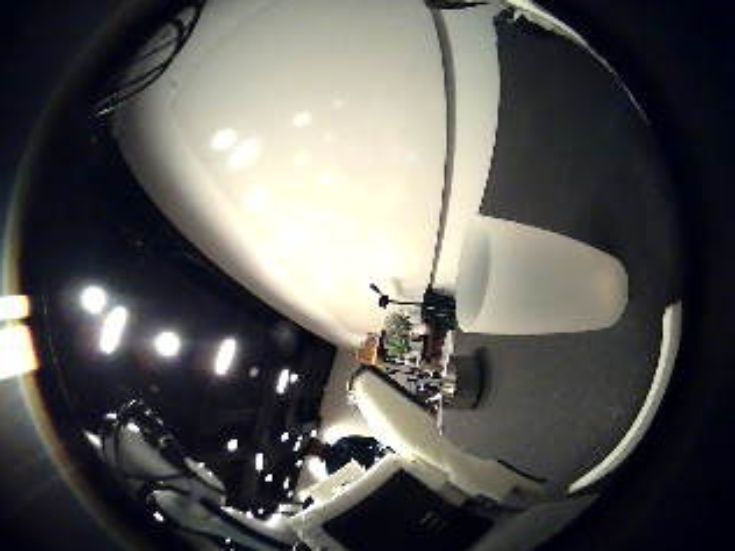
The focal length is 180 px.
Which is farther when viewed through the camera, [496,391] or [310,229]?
[310,229]

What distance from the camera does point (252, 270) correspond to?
1.97m

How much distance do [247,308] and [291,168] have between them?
12.390ft

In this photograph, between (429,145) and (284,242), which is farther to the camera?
(284,242)

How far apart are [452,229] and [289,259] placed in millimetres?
1246

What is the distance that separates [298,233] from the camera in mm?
1097

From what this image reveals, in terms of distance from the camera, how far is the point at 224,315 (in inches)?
114.04

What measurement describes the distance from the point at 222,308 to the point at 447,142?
4085 mm

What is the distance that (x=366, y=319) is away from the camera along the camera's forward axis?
232.3 cm

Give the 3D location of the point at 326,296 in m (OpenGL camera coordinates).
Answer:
(-0.456, -0.236, -1.968)

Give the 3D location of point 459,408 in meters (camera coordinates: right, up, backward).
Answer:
(0.246, -0.357, -0.374)

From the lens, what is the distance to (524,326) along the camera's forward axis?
9.0cm

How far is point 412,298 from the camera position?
145.7 centimetres

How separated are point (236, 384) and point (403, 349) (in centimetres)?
378.1

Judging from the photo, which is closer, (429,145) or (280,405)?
(429,145)

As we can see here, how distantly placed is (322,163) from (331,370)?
7035 millimetres

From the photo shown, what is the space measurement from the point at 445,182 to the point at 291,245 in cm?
107.8

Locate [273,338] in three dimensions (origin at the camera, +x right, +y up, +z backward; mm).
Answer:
(-2360, -1584, -4024)

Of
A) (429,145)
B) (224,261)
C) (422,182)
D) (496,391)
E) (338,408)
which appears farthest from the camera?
(338,408)

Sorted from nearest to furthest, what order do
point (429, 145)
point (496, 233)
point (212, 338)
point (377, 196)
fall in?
point (496, 233) → point (429, 145) → point (377, 196) → point (212, 338)

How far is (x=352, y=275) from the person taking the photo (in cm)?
139.0

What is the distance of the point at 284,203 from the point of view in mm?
883

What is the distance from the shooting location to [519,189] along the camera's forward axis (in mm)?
283
